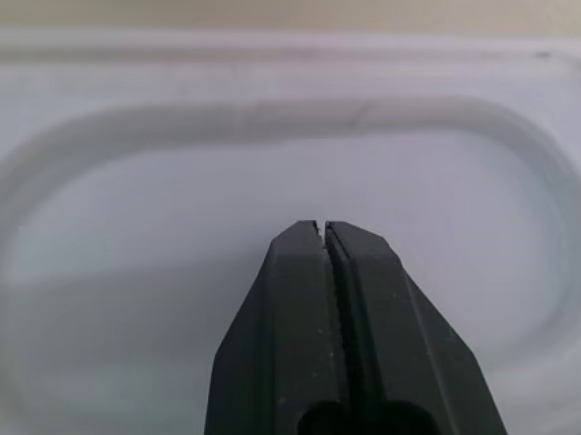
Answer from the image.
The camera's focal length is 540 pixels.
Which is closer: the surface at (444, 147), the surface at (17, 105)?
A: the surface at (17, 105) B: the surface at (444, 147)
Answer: A: the surface at (17, 105)
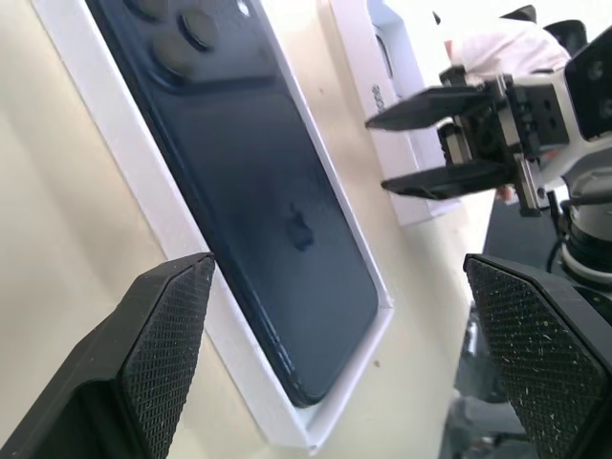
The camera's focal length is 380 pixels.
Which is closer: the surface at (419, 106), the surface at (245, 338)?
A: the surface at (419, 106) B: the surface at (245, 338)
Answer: B: the surface at (245, 338)
